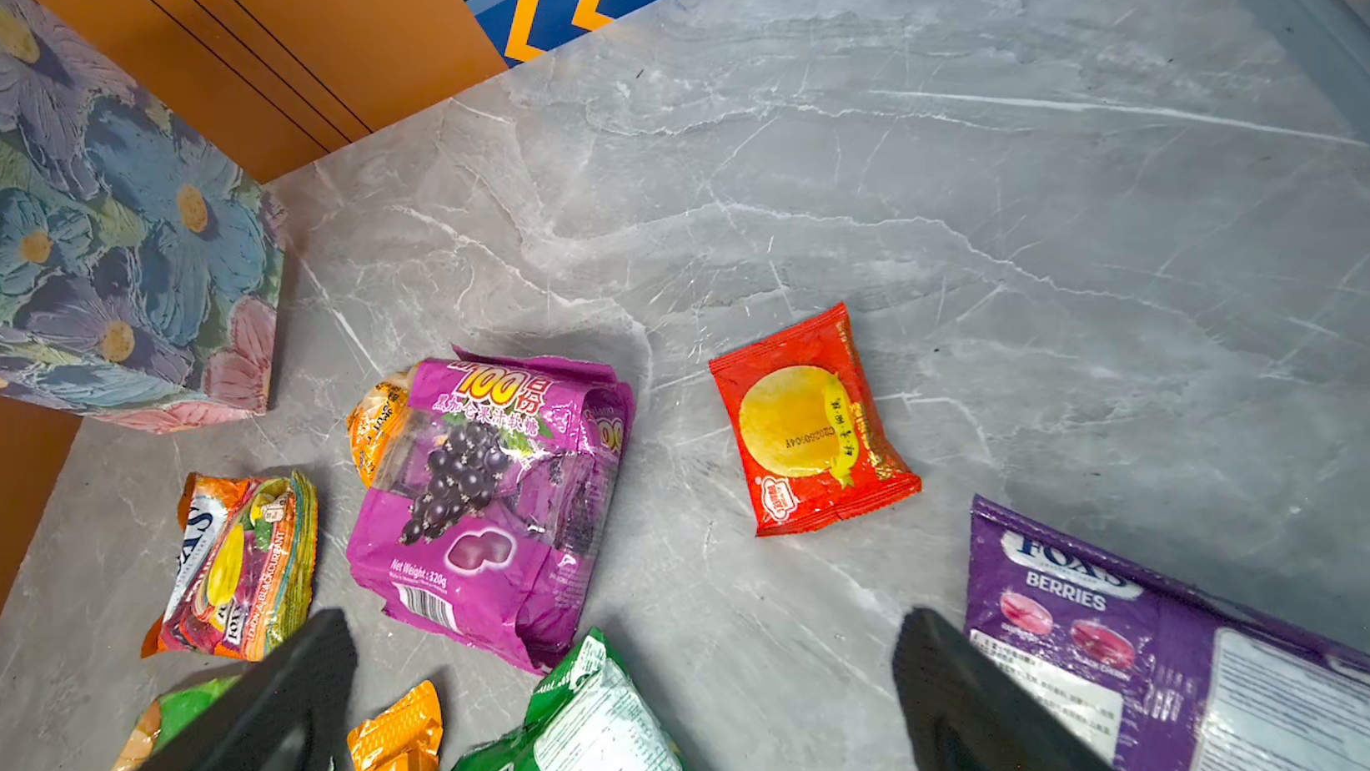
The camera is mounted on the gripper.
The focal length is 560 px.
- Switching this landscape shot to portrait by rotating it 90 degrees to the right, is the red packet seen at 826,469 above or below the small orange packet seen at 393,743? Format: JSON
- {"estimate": "below"}
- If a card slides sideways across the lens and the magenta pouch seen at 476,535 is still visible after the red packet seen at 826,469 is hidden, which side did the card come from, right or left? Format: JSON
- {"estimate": "right"}
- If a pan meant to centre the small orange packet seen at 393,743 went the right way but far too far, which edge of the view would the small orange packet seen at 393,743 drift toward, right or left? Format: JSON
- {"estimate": "right"}
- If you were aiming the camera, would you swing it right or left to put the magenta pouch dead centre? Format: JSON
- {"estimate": "left"}
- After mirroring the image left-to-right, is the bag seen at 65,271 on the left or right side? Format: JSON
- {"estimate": "right"}
